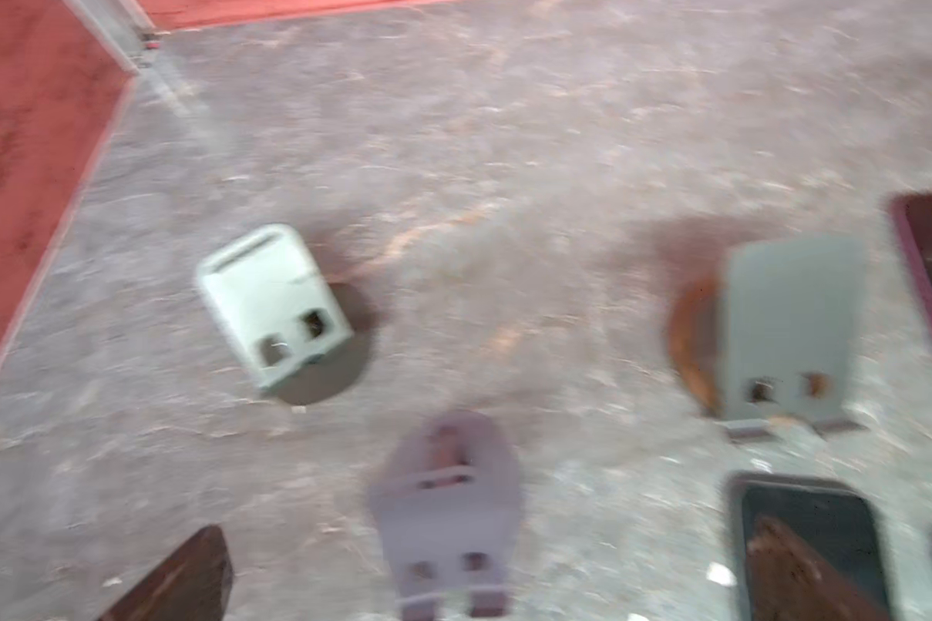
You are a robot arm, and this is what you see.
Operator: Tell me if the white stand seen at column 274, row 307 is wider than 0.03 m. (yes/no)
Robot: yes
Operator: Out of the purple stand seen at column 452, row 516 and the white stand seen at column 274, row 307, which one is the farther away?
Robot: the white stand
